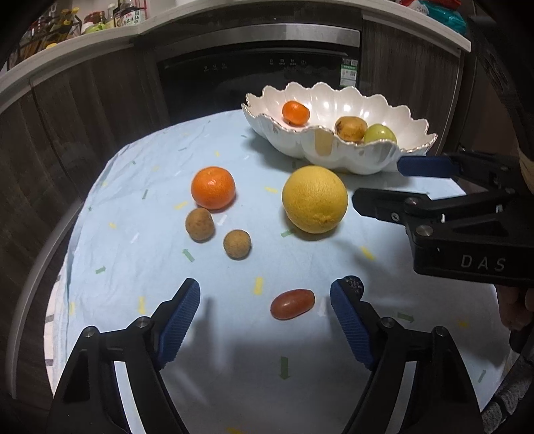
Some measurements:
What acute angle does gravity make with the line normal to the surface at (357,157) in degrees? 66°
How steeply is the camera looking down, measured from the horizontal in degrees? 47°
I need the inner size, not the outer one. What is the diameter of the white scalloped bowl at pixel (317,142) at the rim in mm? 272 mm
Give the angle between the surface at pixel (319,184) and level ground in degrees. 16°
